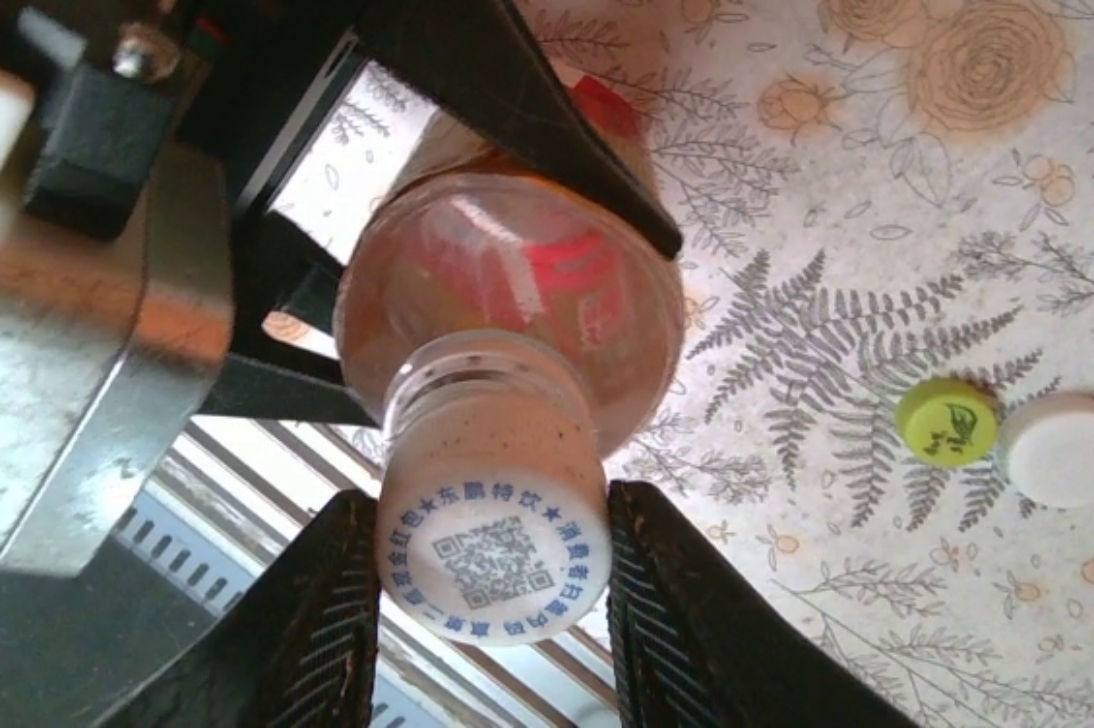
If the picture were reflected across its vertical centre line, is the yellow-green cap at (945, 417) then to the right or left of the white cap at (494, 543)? Left.
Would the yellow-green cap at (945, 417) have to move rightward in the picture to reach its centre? No.
